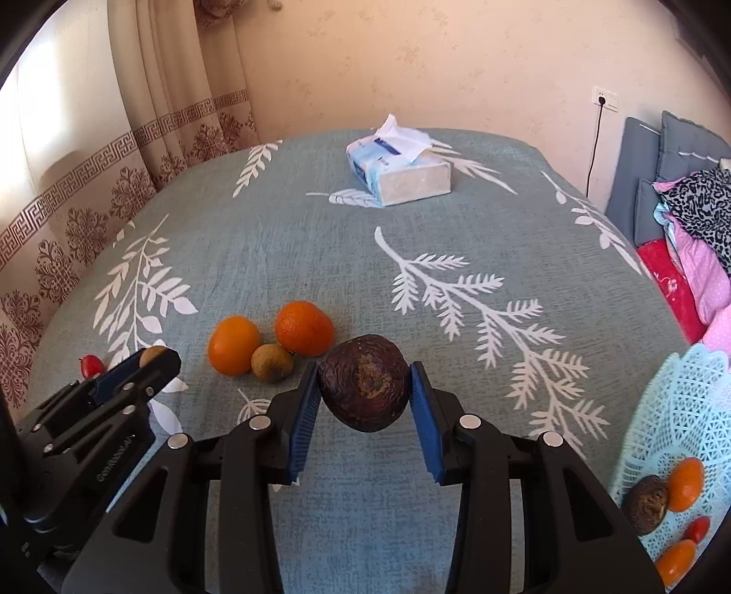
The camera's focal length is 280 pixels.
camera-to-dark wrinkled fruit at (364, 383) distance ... 10.6 centimetres
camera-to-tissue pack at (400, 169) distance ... 27.5 centimetres
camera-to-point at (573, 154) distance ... 87.8 centimetres
